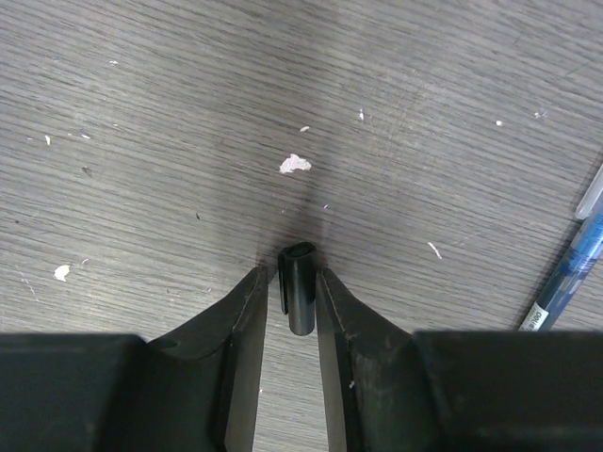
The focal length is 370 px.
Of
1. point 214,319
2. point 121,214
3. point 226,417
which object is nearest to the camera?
point 226,417

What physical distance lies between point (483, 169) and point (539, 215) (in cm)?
3.1

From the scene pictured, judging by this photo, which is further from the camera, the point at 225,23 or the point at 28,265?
the point at 28,265

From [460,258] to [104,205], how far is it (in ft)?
0.450

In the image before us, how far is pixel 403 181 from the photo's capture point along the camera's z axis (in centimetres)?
12.9

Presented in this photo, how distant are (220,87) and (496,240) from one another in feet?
0.376

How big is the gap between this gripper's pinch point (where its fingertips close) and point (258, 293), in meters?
0.039

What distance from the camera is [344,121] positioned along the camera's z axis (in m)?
0.119

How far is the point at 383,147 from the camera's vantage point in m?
0.123

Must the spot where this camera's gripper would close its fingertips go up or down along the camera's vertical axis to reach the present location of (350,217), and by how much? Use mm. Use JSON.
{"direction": "up", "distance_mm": 22}

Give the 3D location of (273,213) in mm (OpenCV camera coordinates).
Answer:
(-8, -6, 136)

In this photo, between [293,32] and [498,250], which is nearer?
[293,32]

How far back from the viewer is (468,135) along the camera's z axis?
12.1 cm

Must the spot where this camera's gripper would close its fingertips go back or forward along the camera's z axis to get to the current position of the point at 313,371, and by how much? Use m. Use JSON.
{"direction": "forward", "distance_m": 0.031}

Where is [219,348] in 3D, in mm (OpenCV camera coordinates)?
(-14, 22, 68)

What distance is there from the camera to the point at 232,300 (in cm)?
10.3

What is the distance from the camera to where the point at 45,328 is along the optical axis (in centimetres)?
16.7

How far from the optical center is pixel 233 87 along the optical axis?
0.114m

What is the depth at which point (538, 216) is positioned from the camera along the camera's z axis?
0.136 meters

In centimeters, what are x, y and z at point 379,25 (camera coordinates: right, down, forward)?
(2.4, -5.8, 10.5)

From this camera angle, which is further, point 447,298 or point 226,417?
point 447,298

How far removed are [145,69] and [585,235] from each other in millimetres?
161

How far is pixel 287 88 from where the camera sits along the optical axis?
114mm

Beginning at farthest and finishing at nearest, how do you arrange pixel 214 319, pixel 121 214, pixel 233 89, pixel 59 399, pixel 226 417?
pixel 121 214 → pixel 233 89 → pixel 214 319 → pixel 226 417 → pixel 59 399

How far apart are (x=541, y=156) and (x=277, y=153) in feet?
0.293

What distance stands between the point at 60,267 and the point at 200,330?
4.00 inches

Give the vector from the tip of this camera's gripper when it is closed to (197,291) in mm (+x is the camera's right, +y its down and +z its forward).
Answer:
(-39, 8, 6)
